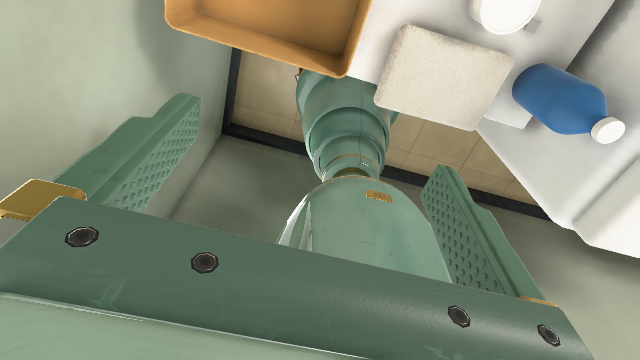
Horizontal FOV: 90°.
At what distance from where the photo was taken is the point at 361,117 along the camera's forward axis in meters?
1.09

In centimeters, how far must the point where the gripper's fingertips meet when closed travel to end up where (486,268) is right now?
8.4

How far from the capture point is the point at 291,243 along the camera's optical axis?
1.947 feet

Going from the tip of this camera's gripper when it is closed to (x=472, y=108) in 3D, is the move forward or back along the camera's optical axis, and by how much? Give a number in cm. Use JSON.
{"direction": "forward", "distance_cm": 58.8}

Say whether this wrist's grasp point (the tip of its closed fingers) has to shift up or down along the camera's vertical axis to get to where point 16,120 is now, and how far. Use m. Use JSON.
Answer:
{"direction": "up", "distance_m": 0.059}

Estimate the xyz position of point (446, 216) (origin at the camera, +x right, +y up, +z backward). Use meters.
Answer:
(0.052, -0.015, -0.134)

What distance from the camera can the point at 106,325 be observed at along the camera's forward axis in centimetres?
4.5

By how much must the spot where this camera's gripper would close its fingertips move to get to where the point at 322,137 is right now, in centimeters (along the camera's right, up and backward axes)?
(0.8, 12.5, -90.6)

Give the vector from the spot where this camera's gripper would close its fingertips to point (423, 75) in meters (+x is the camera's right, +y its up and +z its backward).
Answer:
(0.224, 0.212, -0.549)

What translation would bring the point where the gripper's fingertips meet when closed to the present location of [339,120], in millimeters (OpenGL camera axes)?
(65, 183, -919)

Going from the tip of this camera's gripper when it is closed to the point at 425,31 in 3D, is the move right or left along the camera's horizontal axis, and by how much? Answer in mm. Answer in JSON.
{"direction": "right", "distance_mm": 215}

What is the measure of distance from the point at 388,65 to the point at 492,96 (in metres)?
0.25

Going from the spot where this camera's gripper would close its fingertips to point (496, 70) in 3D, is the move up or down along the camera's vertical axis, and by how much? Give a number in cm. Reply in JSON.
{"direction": "up", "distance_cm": 22.0}

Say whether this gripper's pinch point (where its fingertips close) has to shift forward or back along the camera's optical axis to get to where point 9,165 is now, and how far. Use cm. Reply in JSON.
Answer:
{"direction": "forward", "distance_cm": 25.5}

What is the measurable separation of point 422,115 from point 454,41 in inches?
6.51

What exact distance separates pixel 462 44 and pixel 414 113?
6.62 inches

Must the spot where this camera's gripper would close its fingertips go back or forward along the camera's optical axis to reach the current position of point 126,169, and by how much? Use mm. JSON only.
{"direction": "back", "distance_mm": 62}

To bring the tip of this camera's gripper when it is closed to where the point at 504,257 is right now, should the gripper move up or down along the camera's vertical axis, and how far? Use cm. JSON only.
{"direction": "down", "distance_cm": 3.9}

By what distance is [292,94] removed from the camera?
64.95 inches

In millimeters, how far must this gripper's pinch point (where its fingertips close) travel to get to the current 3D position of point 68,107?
514
